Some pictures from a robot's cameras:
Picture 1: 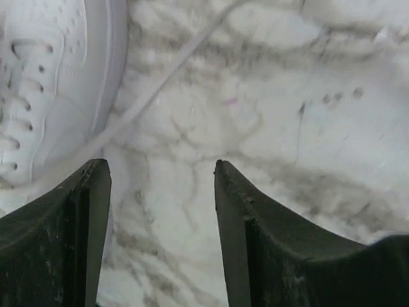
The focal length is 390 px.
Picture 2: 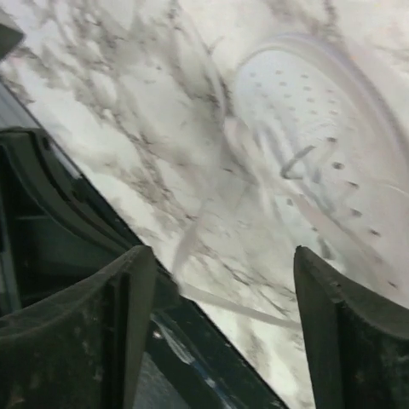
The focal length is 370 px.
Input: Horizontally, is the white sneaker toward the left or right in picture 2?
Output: right
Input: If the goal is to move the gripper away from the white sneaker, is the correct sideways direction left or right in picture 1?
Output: right
